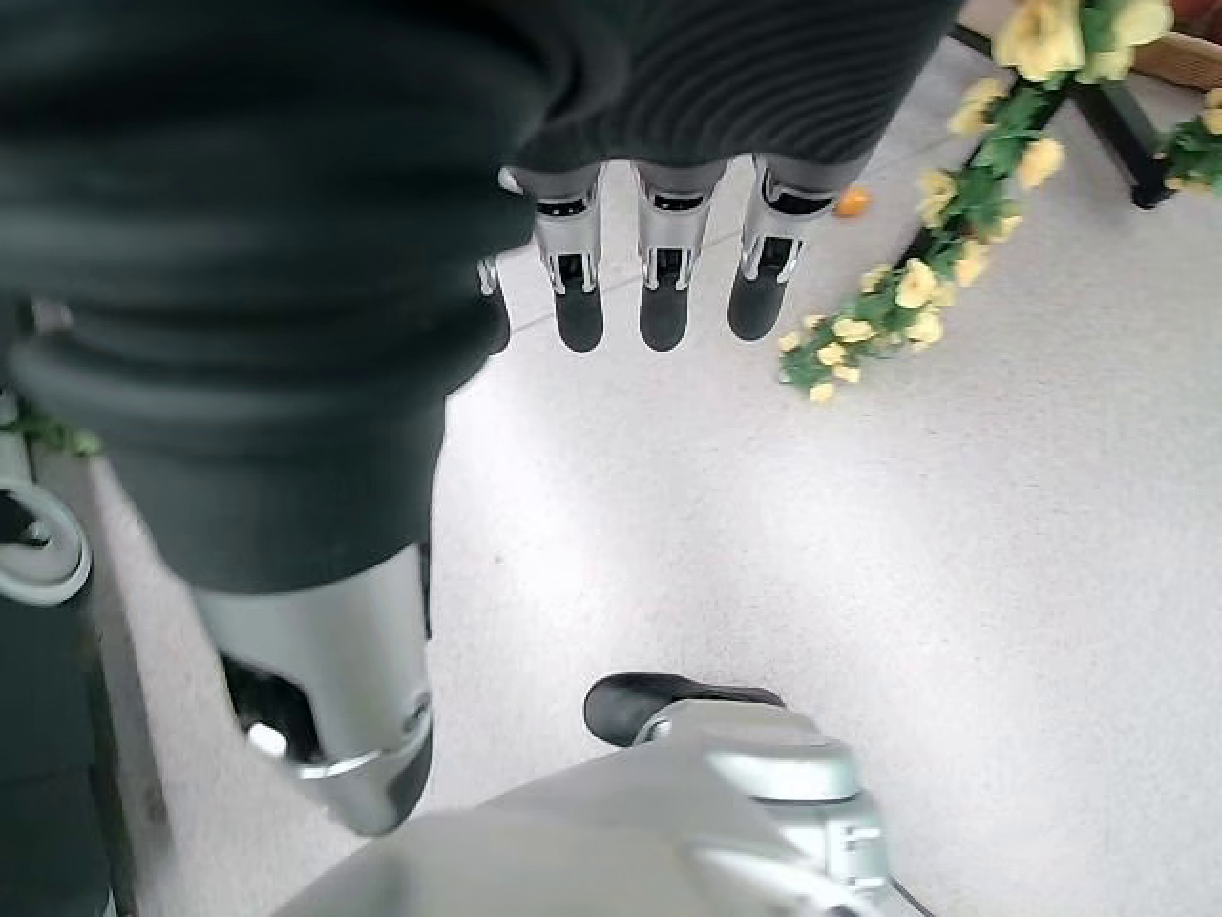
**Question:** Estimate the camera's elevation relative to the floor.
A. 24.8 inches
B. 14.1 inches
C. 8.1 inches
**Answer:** A

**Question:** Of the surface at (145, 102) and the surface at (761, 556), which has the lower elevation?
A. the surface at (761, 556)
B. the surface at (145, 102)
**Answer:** A

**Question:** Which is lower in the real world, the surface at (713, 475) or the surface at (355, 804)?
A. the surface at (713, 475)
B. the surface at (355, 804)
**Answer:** A

